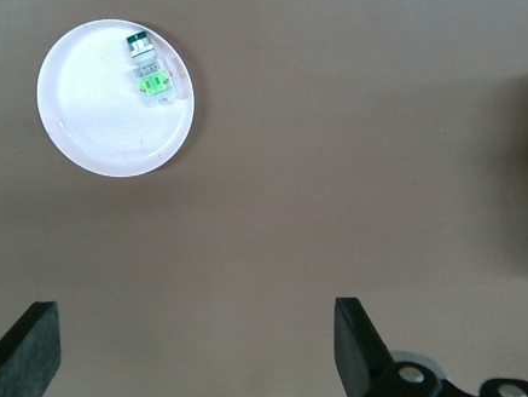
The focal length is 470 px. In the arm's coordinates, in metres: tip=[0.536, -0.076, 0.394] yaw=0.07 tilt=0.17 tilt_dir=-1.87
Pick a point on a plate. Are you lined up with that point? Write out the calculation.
Plate: pixel (98, 120)
Where the gripper would land: (241, 102)
Gap right in the picture: about -0.174 m
Gap up in the picture: about -0.020 m
Picture right, in the arm's axes = (cos(yaw), sin(yaw)) = (cos(0.07), sin(0.07)) = (0.998, 0.070)
Picture up, in the arm's axes = (-sin(yaw), cos(yaw)) = (-0.070, 0.998)
Move = gap right * picture right + gap up * picture up = -0.174 * (0.998, 0.070) + (-0.020) * (-0.070, 0.998) = (-0.172, -0.032) m
Goal = tip + move = (0.536, -0.076) + (-0.172, -0.032) = (0.364, -0.108) m
Length of the move = sqrt((-0.172)^2 + (-0.032)^2) = 0.175 m
Lined up (within 0.02 m)? 0.175 >= 0.02, so no
